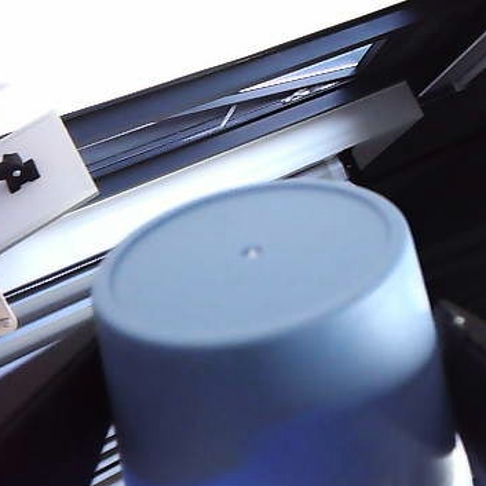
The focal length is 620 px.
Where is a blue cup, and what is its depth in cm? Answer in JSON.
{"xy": [271, 321], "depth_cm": 9.0}
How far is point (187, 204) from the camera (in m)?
0.125
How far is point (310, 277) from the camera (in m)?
0.098
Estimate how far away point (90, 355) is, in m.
0.109
